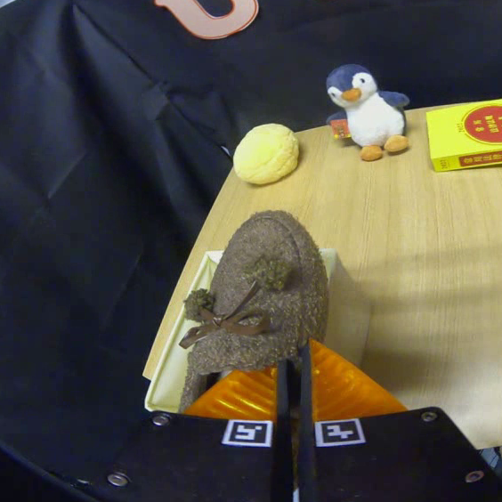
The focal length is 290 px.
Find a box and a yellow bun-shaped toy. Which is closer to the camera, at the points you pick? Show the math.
Box: pixel (349, 309), depth ≈ 29.9 cm
Yellow bun-shaped toy: pixel (266, 156), depth ≈ 62.8 cm
Depths: 29.9 < 62.8
Closer to the camera: box
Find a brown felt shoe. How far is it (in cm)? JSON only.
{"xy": [262, 309], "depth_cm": 14.2}
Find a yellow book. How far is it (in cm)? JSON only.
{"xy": [499, 131], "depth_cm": 40.4}
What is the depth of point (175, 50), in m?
0.75
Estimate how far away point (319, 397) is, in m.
0.09
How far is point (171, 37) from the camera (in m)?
0.70
